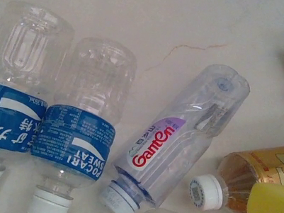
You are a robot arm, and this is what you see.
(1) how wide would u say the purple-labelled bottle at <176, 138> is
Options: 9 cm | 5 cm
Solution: 5 cm
